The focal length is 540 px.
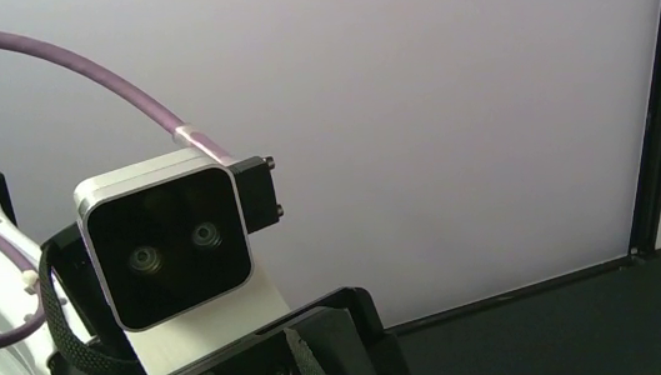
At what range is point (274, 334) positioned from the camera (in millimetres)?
166

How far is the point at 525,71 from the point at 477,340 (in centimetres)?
36.7

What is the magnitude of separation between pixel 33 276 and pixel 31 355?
0.161ft

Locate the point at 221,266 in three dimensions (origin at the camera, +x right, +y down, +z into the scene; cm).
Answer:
(-3.3, 2.4, 16.8)

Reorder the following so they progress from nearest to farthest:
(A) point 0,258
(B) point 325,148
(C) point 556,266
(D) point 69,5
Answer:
(A) point 0,258, (D) point 69,5, (B) point 325,148, (C) point 556,266

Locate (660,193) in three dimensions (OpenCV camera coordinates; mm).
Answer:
(522, 9, 827)

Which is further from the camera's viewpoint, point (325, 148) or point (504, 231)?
point (504, 231)

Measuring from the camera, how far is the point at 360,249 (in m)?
0.755

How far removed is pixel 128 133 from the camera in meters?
0.614

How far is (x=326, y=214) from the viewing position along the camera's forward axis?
0.720m

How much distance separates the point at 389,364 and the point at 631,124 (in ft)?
2.497

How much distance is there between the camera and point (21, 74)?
56.3cm

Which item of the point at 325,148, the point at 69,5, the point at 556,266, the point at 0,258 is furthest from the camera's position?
the point at 556,266

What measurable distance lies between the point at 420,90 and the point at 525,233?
0.304 metres

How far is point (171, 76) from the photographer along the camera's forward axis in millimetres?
601

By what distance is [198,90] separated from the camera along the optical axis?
2.014 ft

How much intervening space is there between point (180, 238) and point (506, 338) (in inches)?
25.69

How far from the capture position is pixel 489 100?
71.4 cm

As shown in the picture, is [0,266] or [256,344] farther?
[0,266]

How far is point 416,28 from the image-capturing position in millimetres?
648

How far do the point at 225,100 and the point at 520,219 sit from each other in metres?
0.472

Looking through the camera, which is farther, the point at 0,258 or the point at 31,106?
the point at 31,106

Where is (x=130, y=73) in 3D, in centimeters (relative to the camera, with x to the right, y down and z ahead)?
(-21.5, -12.4, 58.9)
